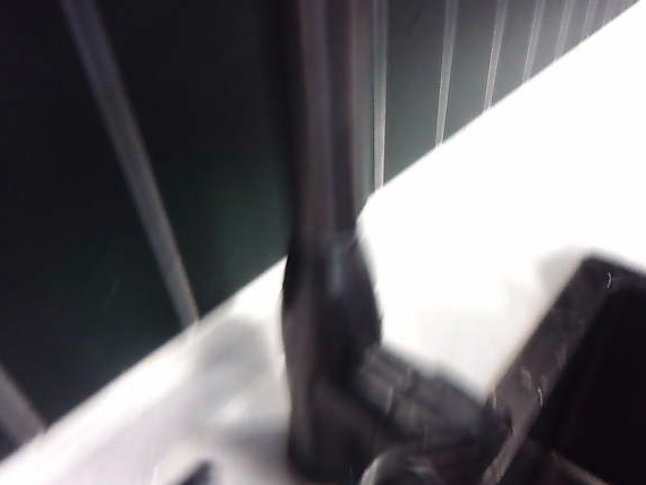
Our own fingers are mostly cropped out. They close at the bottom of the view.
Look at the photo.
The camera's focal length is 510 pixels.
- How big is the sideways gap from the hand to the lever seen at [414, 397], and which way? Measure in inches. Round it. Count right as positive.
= 1
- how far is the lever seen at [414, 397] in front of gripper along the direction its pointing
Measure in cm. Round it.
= 7
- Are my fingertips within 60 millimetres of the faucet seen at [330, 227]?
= no
